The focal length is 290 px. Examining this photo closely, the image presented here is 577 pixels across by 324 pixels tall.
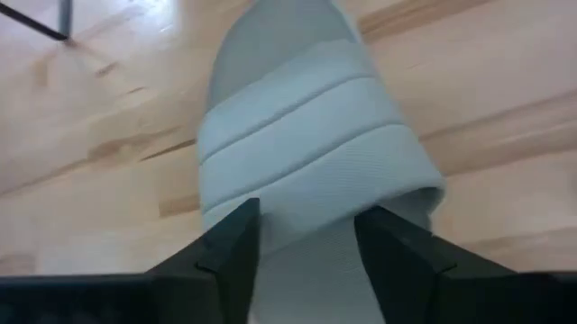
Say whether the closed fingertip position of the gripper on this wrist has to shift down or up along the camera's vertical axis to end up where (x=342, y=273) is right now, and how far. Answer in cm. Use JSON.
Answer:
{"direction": "down", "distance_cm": 3.4}

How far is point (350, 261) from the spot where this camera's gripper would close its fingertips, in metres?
0.041

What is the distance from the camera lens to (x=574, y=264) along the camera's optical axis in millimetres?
122

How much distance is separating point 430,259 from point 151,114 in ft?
0.686

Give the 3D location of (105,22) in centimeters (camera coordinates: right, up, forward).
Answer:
(-15.5, 12.0, 24.9)

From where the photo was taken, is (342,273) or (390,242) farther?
(342,273)

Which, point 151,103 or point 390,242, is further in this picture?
point 151,103

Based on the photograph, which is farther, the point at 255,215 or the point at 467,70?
the point at 467,70

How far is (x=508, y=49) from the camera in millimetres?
141

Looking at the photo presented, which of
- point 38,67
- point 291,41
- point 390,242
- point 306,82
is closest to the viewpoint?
point 390,242

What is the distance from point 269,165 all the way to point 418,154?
5.6cm

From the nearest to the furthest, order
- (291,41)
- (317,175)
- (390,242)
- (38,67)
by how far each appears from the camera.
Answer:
(390,242), (317,175), (291,41), (38,67)

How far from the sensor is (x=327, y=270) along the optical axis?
0.137 m

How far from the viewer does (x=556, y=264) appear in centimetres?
12.4

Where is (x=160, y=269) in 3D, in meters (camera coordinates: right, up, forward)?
(-0.024, -0.021, 0.057)

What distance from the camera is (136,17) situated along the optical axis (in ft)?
0.774

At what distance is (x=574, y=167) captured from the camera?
126 mm

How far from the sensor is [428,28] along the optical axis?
155mm

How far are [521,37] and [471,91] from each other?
0.110 feet

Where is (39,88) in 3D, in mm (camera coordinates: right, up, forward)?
(-231, 69, 270)

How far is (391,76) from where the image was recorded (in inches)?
6.25

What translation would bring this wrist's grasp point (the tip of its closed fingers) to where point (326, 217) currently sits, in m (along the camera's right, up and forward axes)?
(0.003, -0.001, -0.009)

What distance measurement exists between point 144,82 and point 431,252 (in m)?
0.226

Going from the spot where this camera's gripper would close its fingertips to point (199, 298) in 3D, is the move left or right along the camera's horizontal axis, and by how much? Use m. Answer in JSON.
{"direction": "left", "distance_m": 0.024}

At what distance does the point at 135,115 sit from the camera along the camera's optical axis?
0.221 m

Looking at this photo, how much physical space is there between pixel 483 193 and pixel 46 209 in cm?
31.5

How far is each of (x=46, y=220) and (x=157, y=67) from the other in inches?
6.33
